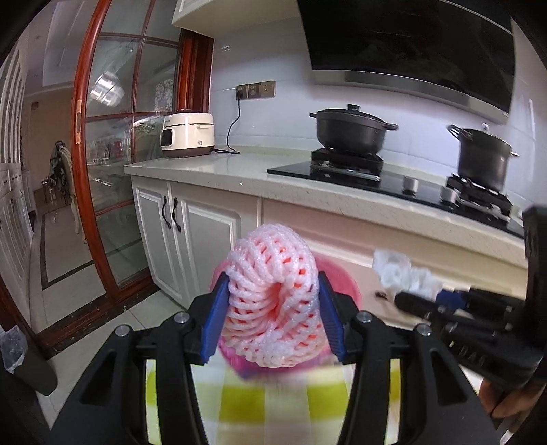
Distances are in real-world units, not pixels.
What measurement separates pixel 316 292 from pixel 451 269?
391mm

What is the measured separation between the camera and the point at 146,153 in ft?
3.391

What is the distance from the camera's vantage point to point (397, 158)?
762mm

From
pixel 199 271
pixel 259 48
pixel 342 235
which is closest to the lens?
pixel 342 235

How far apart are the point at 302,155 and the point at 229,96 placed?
1.942 ft

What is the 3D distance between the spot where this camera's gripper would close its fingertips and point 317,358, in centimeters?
20.2

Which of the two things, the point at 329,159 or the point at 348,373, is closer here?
the point at 348,373

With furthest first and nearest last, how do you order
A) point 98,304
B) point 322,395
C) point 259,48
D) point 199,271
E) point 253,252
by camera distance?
point 98,304 → point 259,48 → point 199,271 → point 322,395 → point 253,252

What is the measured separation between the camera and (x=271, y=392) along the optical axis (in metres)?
0.213

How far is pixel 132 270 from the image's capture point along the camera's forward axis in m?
1.104

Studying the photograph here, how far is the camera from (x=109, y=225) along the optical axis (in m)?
0.913

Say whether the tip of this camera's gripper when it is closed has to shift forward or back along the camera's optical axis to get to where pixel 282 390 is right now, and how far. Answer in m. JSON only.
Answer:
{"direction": "forward", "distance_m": 0.086}

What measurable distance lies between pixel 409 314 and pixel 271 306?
0.385 feet

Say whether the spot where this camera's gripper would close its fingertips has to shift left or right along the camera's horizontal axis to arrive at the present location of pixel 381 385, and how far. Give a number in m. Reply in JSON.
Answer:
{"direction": "right", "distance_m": 0.033}

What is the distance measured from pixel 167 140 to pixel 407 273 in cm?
103.7

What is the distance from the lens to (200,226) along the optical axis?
64.3 centimetres

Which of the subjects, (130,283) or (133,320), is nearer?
(133,320)

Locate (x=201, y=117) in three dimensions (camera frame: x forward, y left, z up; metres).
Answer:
(0.893, 0.350, 0.528)

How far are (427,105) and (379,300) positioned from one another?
2.661ft

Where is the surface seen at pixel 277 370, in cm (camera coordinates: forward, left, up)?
(23.9, -0.7, -19.7)

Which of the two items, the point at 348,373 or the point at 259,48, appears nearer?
the point at 348,373

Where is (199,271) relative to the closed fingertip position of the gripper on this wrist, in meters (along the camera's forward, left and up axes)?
(0.614, 0.272, -0.138)

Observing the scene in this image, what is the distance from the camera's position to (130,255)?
3.532 feet

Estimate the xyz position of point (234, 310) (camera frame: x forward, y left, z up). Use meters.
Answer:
(0.116, 0.023, -0.050)

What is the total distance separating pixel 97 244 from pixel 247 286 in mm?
1153

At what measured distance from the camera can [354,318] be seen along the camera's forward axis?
0.077 metres

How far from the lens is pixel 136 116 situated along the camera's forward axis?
88.6 centimetres
